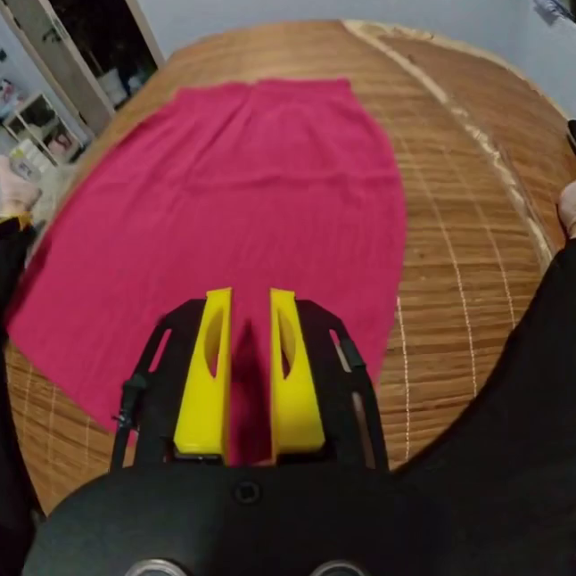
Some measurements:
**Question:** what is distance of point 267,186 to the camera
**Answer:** 34.6 cm

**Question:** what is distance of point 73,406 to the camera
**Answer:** 22.4 cm

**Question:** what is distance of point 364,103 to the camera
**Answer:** 44.1 cm

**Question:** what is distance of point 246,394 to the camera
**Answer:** 23.1 cm

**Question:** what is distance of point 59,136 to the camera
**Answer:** 165.5 cm

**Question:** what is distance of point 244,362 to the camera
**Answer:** 24.5 cm

